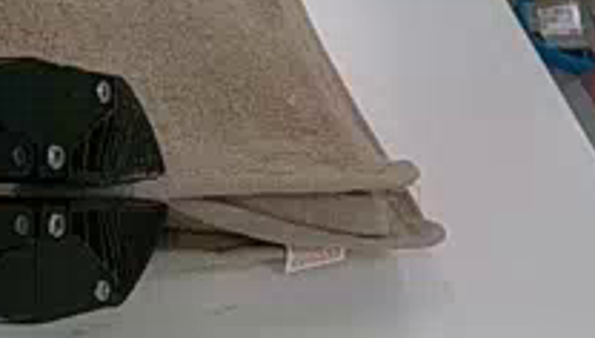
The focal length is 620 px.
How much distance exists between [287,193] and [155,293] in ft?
0.201

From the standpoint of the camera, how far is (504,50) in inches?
15.64

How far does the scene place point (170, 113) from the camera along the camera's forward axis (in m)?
0.258

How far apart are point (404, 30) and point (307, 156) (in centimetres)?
13.8

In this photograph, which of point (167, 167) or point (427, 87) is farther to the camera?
point (427, 87)

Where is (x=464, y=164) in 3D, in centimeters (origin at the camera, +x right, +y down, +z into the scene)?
(8.9, -0.2, 32.2)

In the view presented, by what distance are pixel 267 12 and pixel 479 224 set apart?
148mm

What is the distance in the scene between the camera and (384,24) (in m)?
0.359

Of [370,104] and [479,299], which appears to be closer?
[479,299]

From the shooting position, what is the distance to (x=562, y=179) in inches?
13.81

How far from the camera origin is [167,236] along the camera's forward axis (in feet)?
0.766

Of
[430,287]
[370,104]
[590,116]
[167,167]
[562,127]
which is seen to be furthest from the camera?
[590,116]

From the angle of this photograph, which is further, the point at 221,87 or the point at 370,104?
the point at 370,104

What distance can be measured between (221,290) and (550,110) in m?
0.257

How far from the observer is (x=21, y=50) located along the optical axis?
0.250m

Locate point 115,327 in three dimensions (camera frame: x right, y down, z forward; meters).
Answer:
(-0.058, 0.052, 0.208)

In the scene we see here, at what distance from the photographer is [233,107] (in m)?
0.269

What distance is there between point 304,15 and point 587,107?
6.316ft

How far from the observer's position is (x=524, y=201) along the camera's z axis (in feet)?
1.068

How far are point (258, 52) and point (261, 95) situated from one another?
2.5cm

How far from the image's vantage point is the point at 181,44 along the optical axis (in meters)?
0.277

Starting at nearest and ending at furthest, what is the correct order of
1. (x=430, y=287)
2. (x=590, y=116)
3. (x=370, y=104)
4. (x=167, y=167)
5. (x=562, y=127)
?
(x=167, y=167) < (x=430, y=287) < (x=370, y=104) < (x=562, y=127) < (x=590, y=116)

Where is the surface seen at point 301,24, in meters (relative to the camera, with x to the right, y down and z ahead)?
(0.003, -0.072, 0.314)
